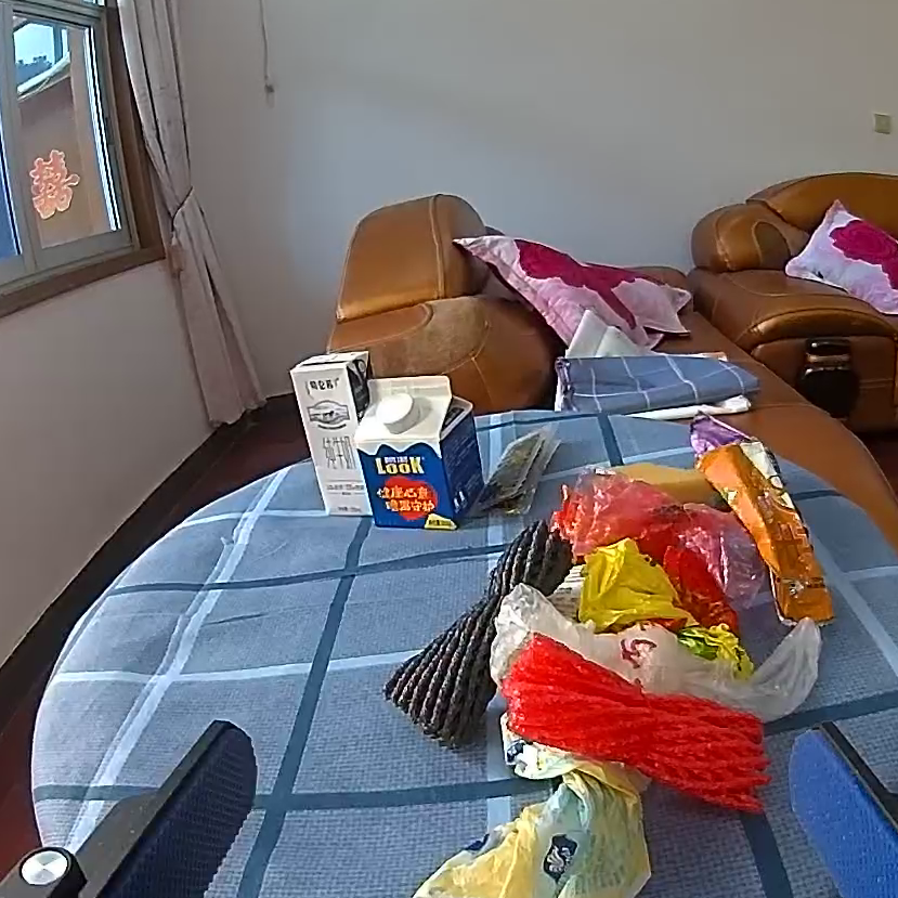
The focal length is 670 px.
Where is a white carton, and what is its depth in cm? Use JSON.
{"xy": [330, 386], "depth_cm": 49.1}
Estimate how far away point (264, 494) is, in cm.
59.2
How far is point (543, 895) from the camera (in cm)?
18.5
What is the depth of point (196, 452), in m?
2.329
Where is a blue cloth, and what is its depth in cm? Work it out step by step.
Pixel: (649, 380)
Opposite edges: (558, 388), (756, 378)
Span in pixels = √((756 − 558)² + (388 − 378)²) = 198 px
True span ≈ 38.3 cm
Distance = focal length × true span ÷ span in pixels = 670 × 38.3 ÷ 198 = 129.6 cm
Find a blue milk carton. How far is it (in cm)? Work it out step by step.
Pixel: (420, 454)
Opposite edges: (413, 378), (425, 527)
Span in pixels = √((425 − 413)² + (527 − 378)²) = 149 px
True span ≈ 11.4 cm
Distance = focal length × true span ÷ span in pixels = 670 × 11.4 ÷ 149 = 51.3 cm
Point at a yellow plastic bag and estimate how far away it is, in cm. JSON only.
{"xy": [534, 894], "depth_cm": 18.4}
